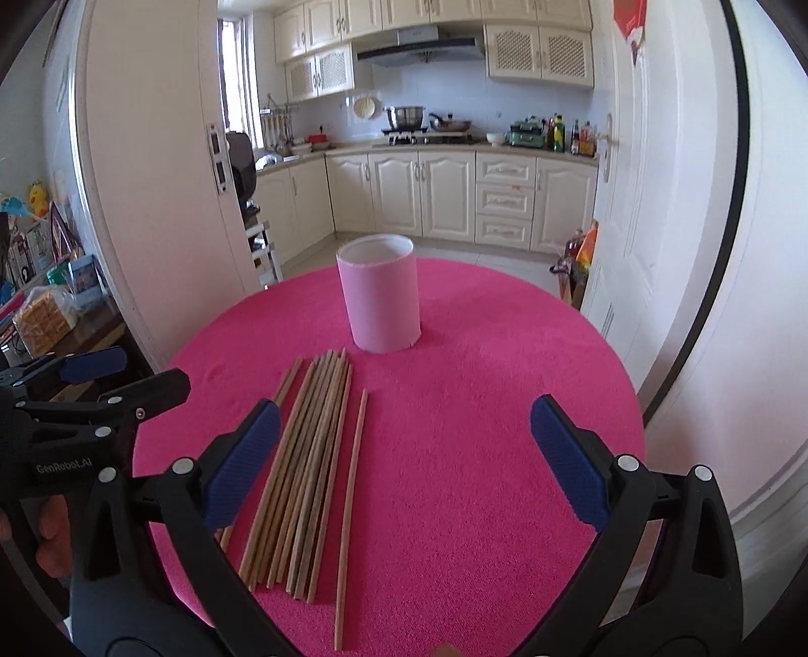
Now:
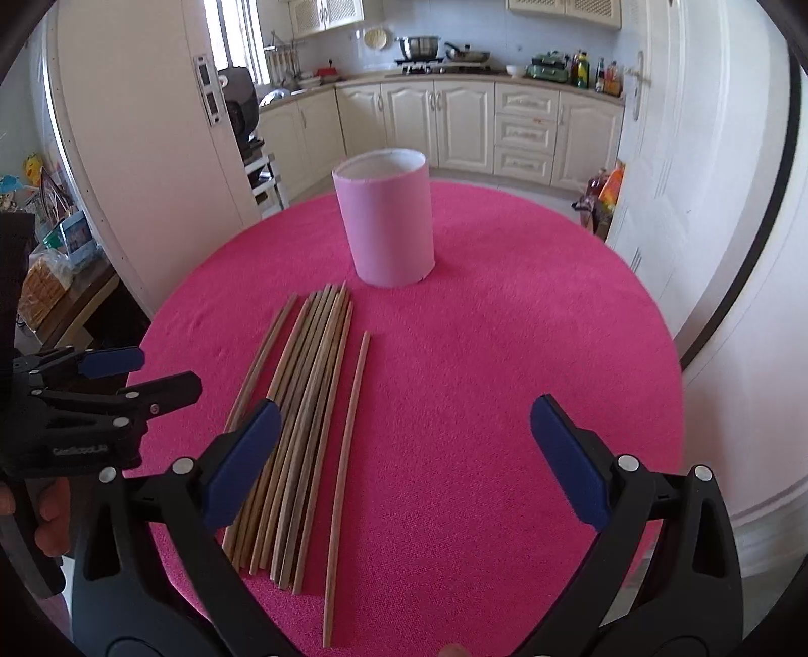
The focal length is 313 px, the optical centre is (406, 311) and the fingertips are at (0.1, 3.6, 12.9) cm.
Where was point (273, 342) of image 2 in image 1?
[284, 398]
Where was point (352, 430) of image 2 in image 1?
[356, 467]
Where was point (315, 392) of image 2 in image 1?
[323, 438]
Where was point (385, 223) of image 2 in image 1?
[380, 300]
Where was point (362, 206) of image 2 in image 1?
[361, 286]
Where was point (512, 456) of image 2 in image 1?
[489, 483]
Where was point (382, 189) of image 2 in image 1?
[378, 271]
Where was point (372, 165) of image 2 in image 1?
[369, 248]
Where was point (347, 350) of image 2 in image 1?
[349, 404]
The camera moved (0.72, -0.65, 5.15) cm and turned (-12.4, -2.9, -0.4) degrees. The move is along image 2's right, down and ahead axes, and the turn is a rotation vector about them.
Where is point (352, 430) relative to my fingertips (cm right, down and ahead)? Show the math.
Same point in image 1: (356, 467)
Lens distortion: too large to triangulate
Depth by eye ~ 19.1 cm
Right of the camera ~ -3.5 cm
Down from the camera ~ 7.7 cm
From the fingertips = (right, down, depth) - fingertips = (-3.5, 7.7, 19.1) - (0.1, 3.6, 12.9) = (-3.6, 4.1, 6.2) cm
Between the fingers? no
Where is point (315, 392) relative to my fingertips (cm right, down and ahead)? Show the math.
Same point in image 1: (323, 438)
Lens distortion: too large to triangulate
Depth by eye ~ 21.0 cm
Right of the camera ~ -6.5 cm
Down from the camera ~ 5.7 cm
From the fingertips = (right, down, depth) - fingertips = (-6.5, 5.7, 21.0) - (0.1, 3.6, 12.9) = (-6.6, 2.1, 8.1) cm
Between the fingers? no
